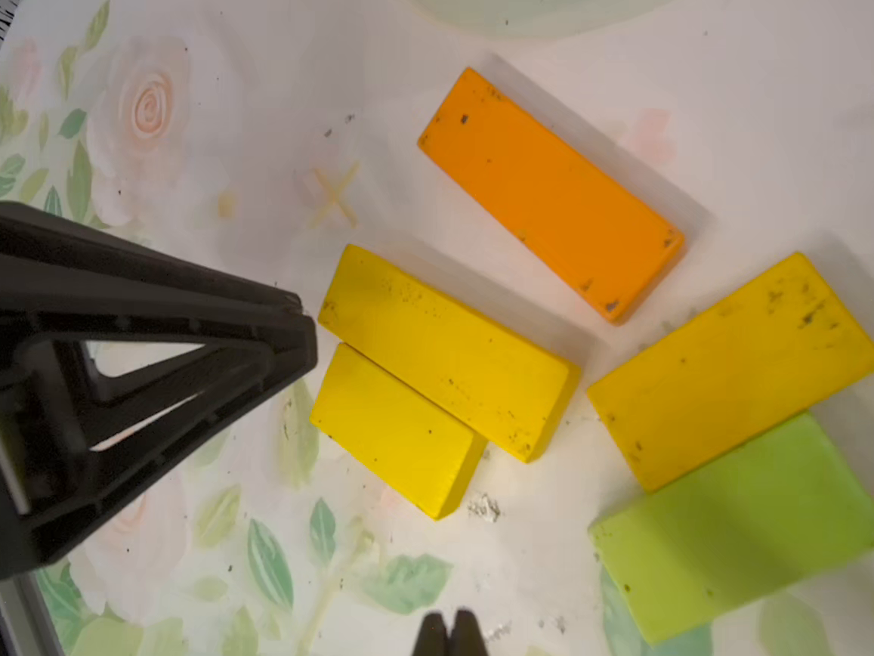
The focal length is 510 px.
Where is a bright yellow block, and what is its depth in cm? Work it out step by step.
Position in the image: (392, 428)
Edge pixels: (322, 384), (468, 484)
Apparent size = √((468 − 322)² + (484 − 384)²) = 177 px
Actual size ≈ 6.1 cm
Distance from the camera = focal length × actual size ÷ apparent size = 510 × 6.1 ÷ 177 = 17.6 cm
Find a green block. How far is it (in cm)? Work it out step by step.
Position in the image: (770, 516)
Edge pixels: (623, 596), (851, 473)
Apparent size = √((851 − 623)² + (596 − 473)²) = 259 px
Actual size ≈ 6.0 cm
Distance from the camera = focal length × actual size ÷ apparent size = 510 × 6.0 ÷ 259 = 11.8 cm
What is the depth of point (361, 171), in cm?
19.7
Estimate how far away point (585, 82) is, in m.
0.159
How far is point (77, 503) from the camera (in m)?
0.127
